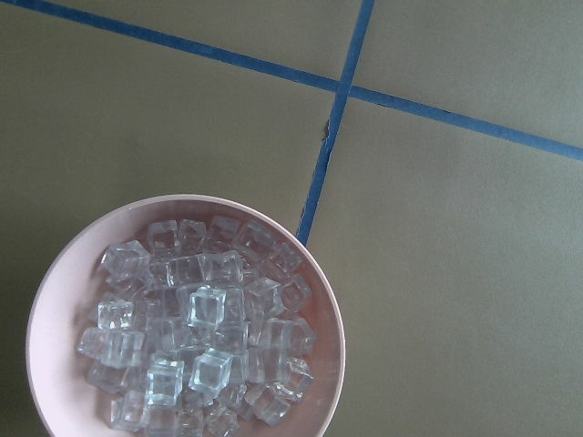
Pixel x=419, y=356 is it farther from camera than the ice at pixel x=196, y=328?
yes

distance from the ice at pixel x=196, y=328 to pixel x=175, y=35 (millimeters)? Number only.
243

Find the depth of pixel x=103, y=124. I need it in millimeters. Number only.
360

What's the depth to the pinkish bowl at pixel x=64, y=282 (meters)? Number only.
0.279

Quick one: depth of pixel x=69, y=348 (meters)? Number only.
0.299

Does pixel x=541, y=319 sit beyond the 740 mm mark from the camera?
no

